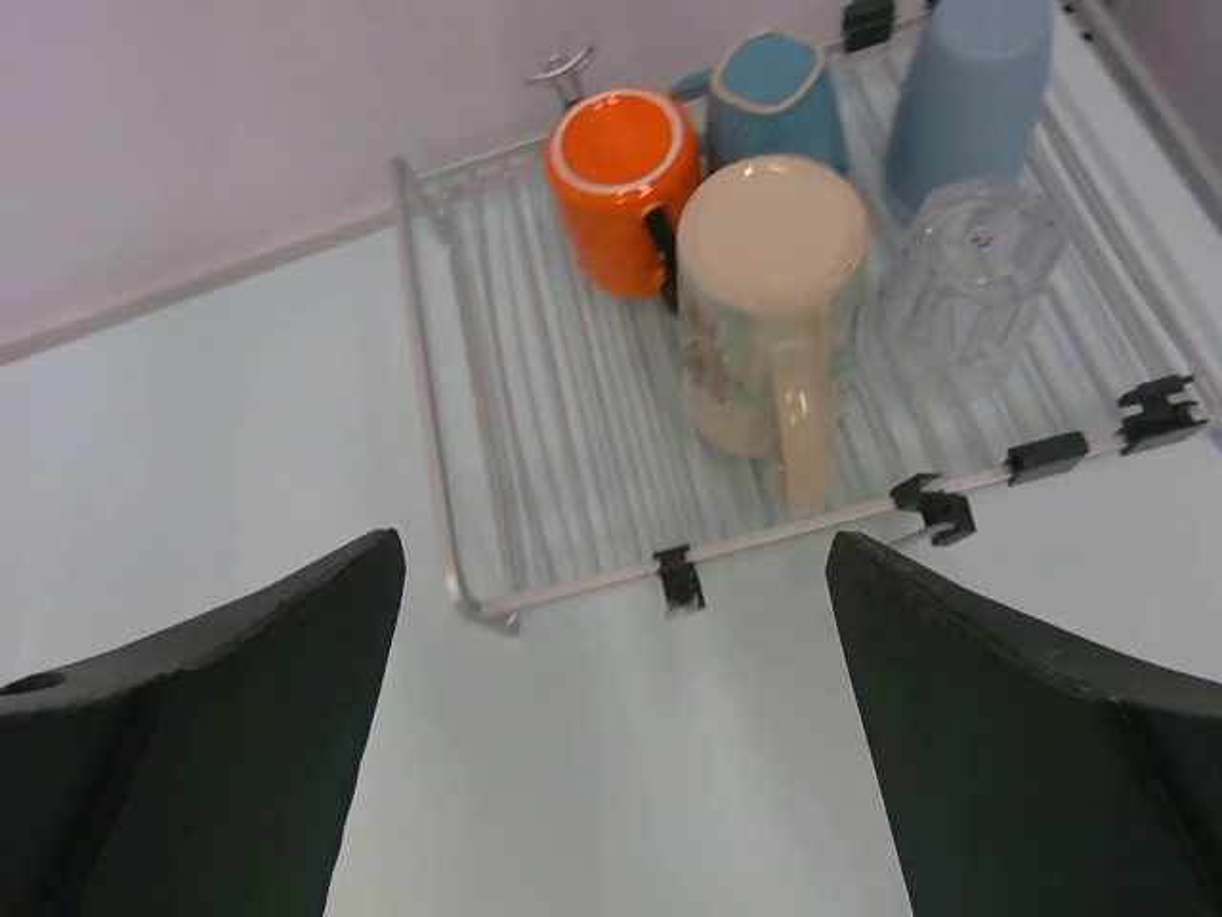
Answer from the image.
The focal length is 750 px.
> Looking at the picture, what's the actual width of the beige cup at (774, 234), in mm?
71
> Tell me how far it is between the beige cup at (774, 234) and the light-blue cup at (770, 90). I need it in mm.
113
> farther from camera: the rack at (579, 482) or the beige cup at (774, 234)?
rack
